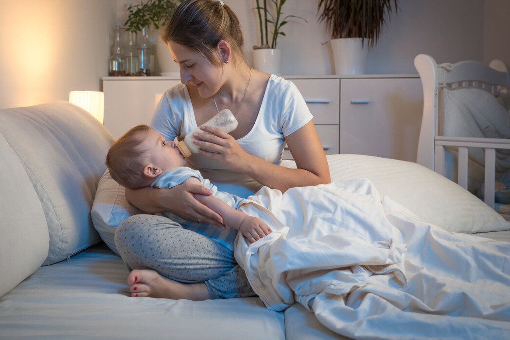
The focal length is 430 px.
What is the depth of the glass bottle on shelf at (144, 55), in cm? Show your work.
Endpoints: (143, 28), (144, 76)
True span ≈ 36.0 cm
Apparent span = √((144 − 143)² + (76 − 28)²) = 48 px
Depth = focal length × true span / apparent span = 430 × 36.0 / 48 = 322.5 cm
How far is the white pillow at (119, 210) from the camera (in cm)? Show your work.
Endpoints: (106, 169), (117, 254)
True span ≈ 25.0 cm
Apparent span = √((117 − 106)² + (254 − 169)²) = 86 px
Depth = focal length × true span / apparent span = 430 × 25.0 / 86 = 125.0 cm
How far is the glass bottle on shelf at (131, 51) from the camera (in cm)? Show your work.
Endpoints: (130, 32), (132, 76)
True span ≈ 33.1 cm
Apparent span = √((132 − 130)² + (76 − 32)²) = 44 px
Depth = focal length × true span / apparent span = 430 × 33.1 / 44 = 323.5 cm
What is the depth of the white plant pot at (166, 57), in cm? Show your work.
Endpoints: (160, 36), (168, 76)
True span ≈ 30.3 cm
Apparent span = √((168 − 160)² + (76 − 36)²) = 41 px
Depth = focal length × true span / apparent span = 430 × 30.3 / 41 = 317.8 cm
